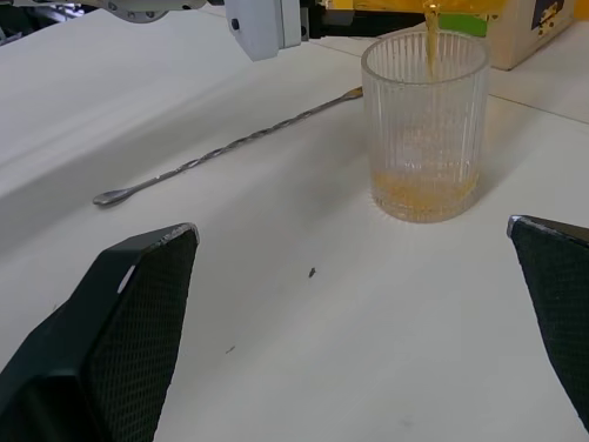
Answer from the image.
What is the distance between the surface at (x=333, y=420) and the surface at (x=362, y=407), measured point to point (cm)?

around 1.4 cm

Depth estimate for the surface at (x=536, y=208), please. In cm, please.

around 27.2 cm

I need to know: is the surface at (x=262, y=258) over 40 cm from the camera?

no

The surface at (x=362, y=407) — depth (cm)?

around 20.3 cm

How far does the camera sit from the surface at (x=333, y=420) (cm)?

around 20.1 cm

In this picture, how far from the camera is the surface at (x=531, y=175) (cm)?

around 29.2 cm

